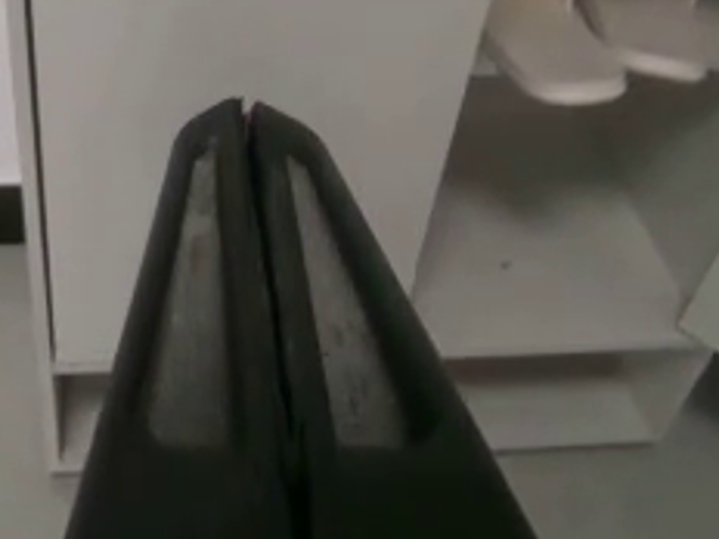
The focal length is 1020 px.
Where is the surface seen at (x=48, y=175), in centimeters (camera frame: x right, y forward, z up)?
(-19.2, 60.1, 5.7)

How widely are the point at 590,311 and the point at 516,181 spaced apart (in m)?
0.155

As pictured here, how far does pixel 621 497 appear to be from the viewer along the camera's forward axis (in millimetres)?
995

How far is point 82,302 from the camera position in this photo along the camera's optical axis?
0.701 meters

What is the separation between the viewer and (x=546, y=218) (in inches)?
39.12

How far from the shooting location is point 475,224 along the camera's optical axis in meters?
0.971

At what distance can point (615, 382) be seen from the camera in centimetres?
104.9

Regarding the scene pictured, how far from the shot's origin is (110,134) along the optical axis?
1.962ft

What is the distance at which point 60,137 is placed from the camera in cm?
58.7

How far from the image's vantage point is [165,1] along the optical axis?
1.784 ft

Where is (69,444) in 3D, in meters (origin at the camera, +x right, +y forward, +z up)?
(-0.250, 0.856, -0.151)

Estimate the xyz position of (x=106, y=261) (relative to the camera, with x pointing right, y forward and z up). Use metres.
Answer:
(-0.173, 0.675, 0.005)

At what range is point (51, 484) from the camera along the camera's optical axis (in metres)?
0.879
